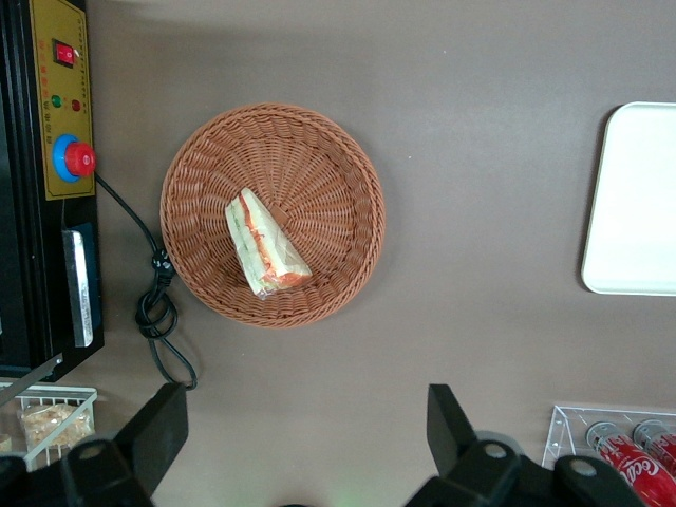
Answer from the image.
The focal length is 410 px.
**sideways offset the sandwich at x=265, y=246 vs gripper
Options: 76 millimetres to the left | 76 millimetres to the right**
76 millimetres to the left

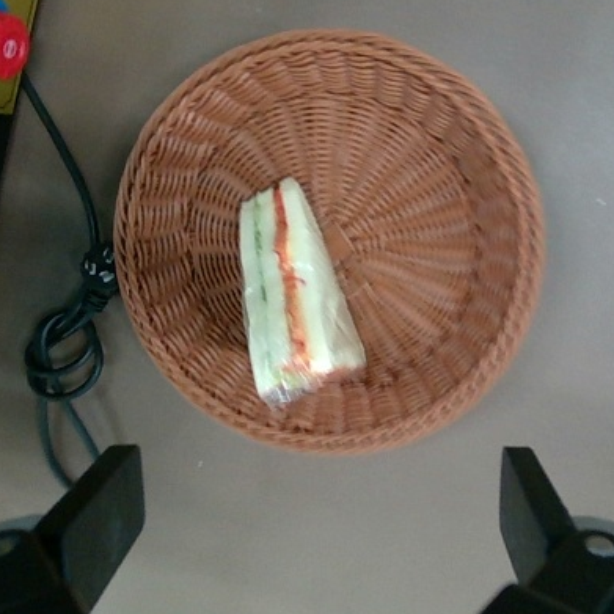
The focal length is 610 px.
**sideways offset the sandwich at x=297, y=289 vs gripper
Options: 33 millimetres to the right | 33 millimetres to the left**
33 millimetres to the left

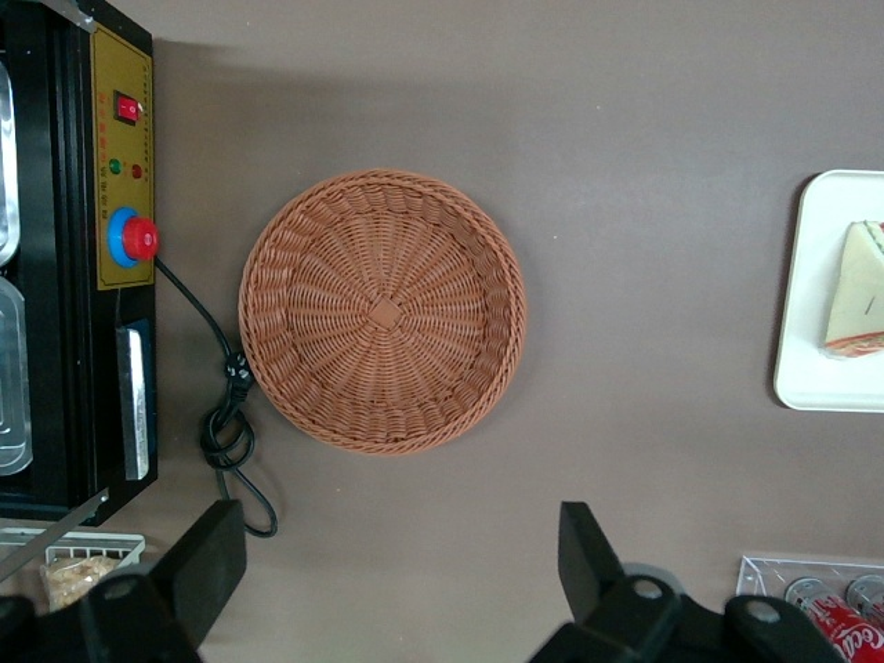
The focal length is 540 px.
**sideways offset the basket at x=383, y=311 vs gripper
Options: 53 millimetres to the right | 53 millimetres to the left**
53 millimetres to the left

